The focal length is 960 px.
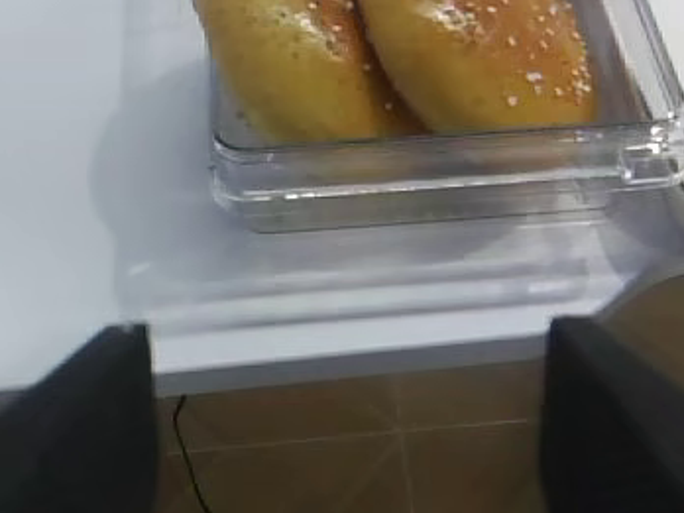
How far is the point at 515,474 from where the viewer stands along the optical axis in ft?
3.589

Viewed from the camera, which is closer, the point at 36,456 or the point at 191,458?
the point at 36,456

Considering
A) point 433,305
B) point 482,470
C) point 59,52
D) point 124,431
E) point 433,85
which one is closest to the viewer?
point 124,431

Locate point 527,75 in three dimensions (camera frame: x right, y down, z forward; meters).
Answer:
(0.051, -0.050, 0.265)

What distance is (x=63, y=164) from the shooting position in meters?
0.315

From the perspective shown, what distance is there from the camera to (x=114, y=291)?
0.954ft

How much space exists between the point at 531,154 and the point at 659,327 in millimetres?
994

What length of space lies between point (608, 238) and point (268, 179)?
0.370ft

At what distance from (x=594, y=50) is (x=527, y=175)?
79mm

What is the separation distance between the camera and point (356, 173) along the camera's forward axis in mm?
262

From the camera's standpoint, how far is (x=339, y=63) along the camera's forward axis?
26.0cm

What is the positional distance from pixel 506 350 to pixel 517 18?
0.097m

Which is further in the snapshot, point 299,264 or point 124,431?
point 299,264

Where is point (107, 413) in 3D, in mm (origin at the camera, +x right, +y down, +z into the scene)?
(-24, 16, 100)

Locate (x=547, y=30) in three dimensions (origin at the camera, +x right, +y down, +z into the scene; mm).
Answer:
(59, -65, 273)

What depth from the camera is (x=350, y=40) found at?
0.263 m

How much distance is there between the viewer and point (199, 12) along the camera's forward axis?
27.0 cm

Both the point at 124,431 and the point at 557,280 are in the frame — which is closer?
the point at 124,431

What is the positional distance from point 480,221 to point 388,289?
0.125ft

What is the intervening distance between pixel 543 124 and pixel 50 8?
0.627 feet

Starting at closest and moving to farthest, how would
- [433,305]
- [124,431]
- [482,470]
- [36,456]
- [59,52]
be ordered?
[36,456] < [124,431] < [433,305] < [59,52] < [482,470]

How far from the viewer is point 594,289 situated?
29.3 centimetres

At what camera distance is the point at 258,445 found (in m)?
1.107
